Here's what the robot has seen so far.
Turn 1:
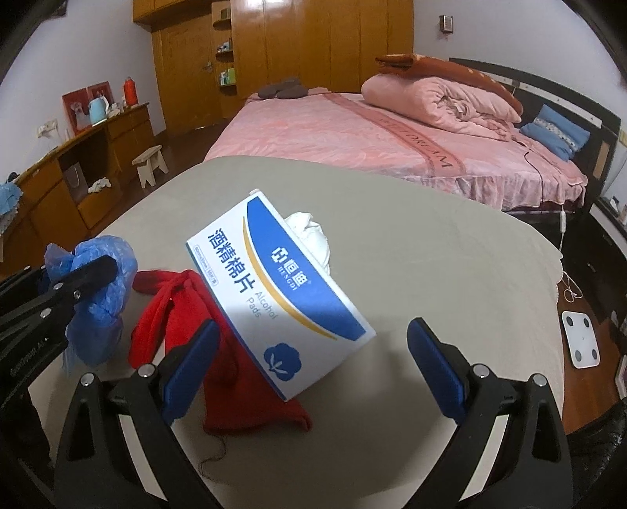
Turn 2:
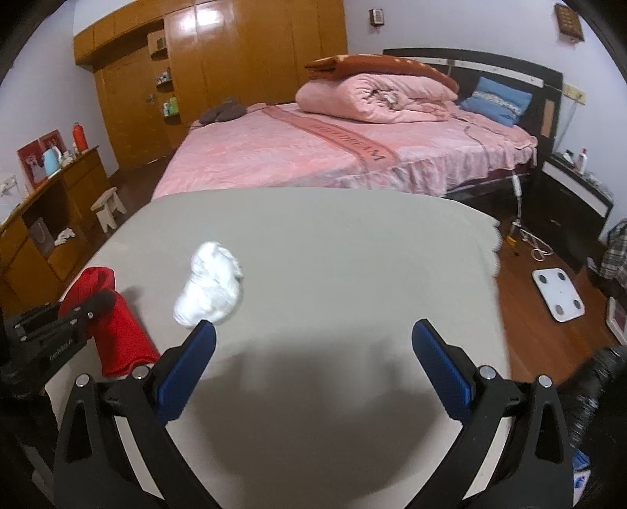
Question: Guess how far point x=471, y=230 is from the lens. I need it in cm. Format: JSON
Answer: {"result_cm": 25.0}

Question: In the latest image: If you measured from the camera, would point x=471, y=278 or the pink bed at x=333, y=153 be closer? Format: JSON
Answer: {"result": "point x=471, y=278"}

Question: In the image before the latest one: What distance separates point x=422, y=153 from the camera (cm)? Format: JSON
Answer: {"result_cm": 56.9}

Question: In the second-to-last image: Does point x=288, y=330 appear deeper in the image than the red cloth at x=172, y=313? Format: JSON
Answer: {"result": false}

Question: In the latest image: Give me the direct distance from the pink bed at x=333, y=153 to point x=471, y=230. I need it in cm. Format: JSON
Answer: {"result_cm": 48.1}

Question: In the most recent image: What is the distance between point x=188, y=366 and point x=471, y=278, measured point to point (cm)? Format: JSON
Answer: {"result_cm": 23.7}

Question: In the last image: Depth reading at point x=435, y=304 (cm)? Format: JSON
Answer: {"result_cm": 18.1}

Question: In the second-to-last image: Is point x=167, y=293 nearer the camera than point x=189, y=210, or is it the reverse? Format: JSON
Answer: {"result": "point x=167, y=293"}

